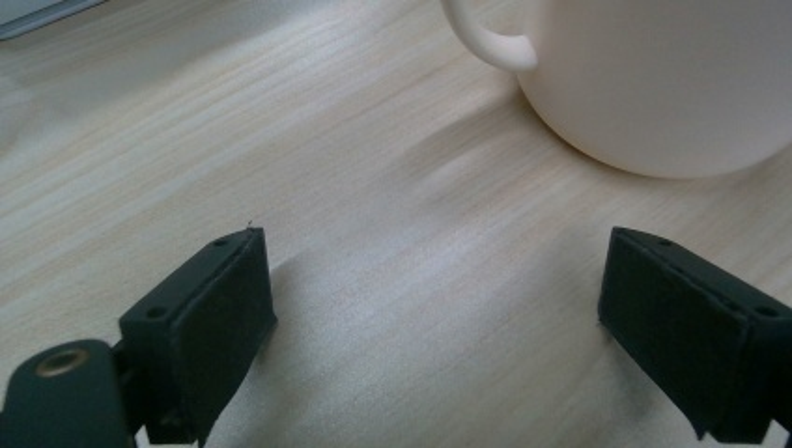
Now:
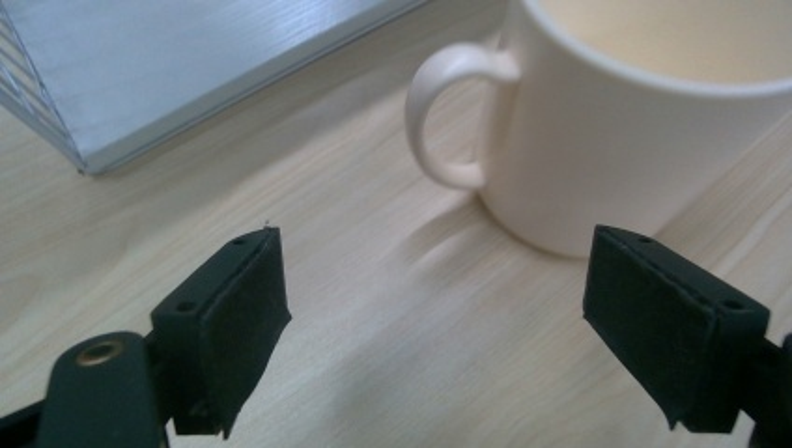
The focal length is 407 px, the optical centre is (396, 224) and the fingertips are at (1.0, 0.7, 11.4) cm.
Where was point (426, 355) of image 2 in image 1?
[439, 305]
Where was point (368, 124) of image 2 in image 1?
[369, 2]
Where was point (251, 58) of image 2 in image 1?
out of view
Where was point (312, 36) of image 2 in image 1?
out of view
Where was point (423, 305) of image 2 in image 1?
[436, 235]
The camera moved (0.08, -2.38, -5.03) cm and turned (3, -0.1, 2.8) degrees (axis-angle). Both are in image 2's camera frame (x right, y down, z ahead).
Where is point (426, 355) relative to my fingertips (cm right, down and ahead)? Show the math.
Match in image 1: (439, 305)
Lens distortion: small
Without the rotation = (439, 305) rotated by (-3, 0.1, -2.8) degrees = (445, 325)
Shift in y = 325 − 355 = -30 px
Pixels from centre = 325 − 224 = 101 px
Depth = (focal length × move down − pixels from centre × move ahead) / shift = (407 × (-2.38) − 101 × (-5.03)) / (-30) = (-968.66 − (-508.03)) / (-30) = -460.63 / (-30) = 15.4 cm
Right of the camera = (x − centre x) × depth / focal length = (426 − 396) × 15.4 / 407 = 1.1 cm
Down from the camera = (y − centre y) × depth / focal length = (355 − 224) × 15.4 / 407 = 5.0 cm
From the fingertips = (right, down, depth) − fingertips = (1.1, 5.0, 15.4) − (1.0, 0.7, 11.4) = (0.1, 4.3, 4.0) cm
Between the fingers? no
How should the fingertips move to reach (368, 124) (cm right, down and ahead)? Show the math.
Match in image 1: (369, 2)
Lens distortion: small
Without the rotation = (369, 2) rotated by (-3, 0.1, -2.8) degrees = (360, 30)
Shift in y = 30 − 124 = -94 px
Pixels from centre = 30 − 224 = -194 px
Depth = (focal length × move down − pixels from centre × move ahead) / shift = (407 × (-2.38) − (-194) × (-5.03)) / (-94) = (-968.66 − 975.82) / (-94) = -1944.48 / (-94) = 20.7 cm
Right of the camera = (x − centre x) × depth / focal length = (368 − 396) × 20.7 / 407 = -1.4 cm
Down from the camera = (y − centre y) × depth / focal length = (124 − 224) × 20.7 / 407 = -5.1 cm
From the fingertips = (right, down, depth) − fingertips = (-1.4, -5.1, 20.7) − (1.0, 0.7, 11.4) = (-2.4, -5.8, 9.3) cm
Between the fingers? no
